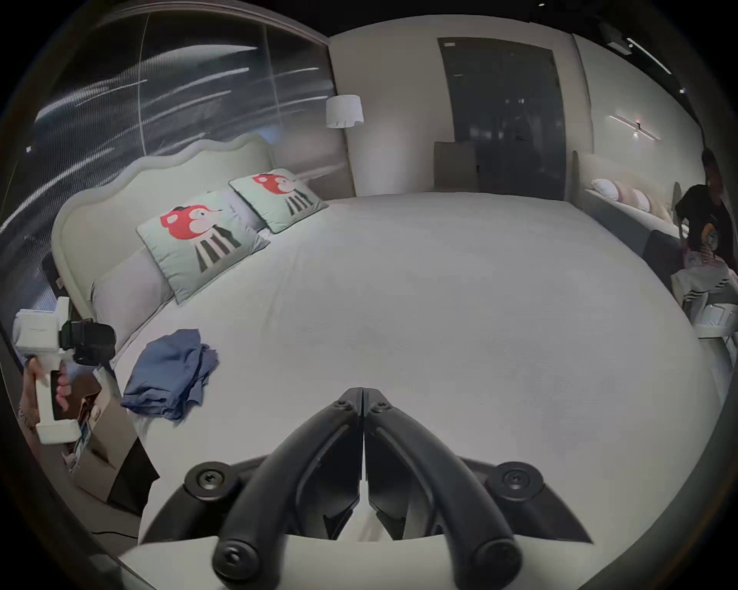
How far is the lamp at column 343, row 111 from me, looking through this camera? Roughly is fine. It's about 1.6 meters away.
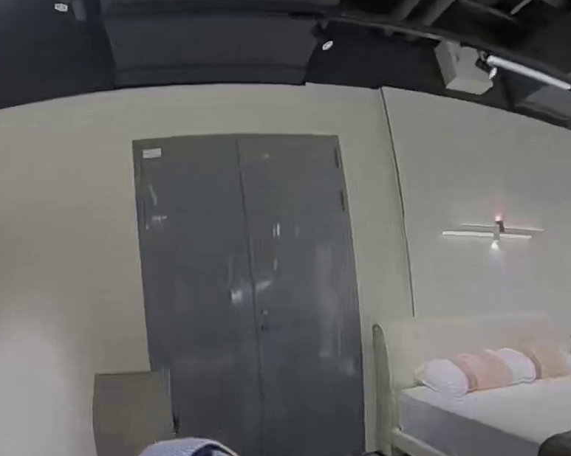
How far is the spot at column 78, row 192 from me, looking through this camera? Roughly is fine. It's about 2.6 meters away.
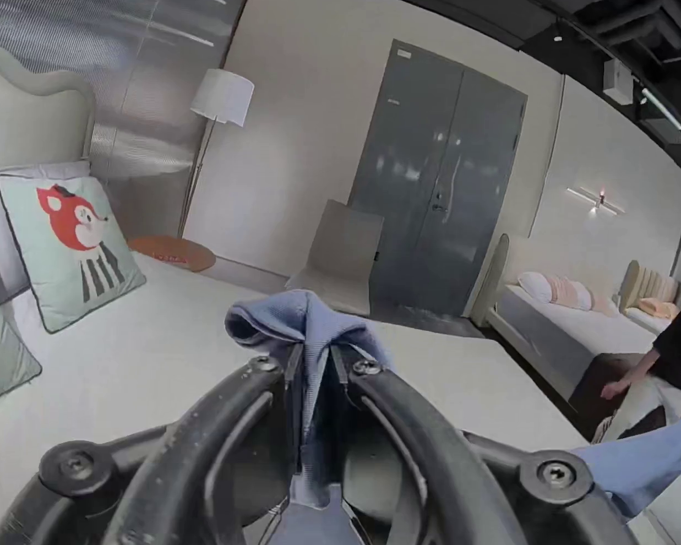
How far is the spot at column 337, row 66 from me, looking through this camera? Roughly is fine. It's about 2.3 meters away.
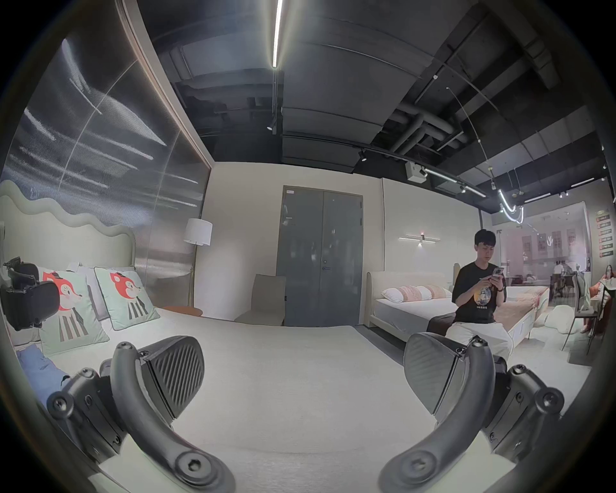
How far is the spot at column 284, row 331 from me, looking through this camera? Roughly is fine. It's about 1.2 meters away.
